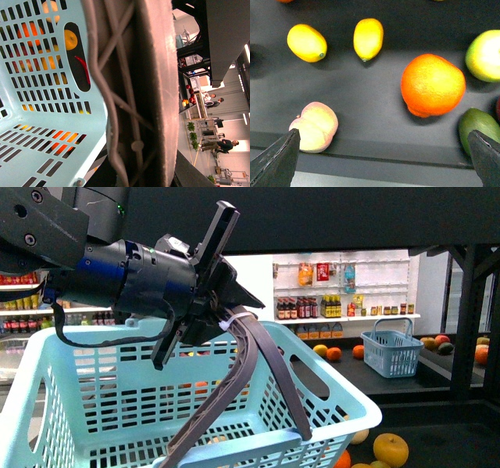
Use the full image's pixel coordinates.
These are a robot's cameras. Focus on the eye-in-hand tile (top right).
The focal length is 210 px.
### How much left-right adjustment before the fingers are lined up with the lemon seen at (x=307, y=43)? Tell me briefly.
Looks like 11 cm left.

### how far forward must the claw go to be level with the lemon seen at (x=307, y=43)
Tell me briefly.
29 cm along the approach axis.

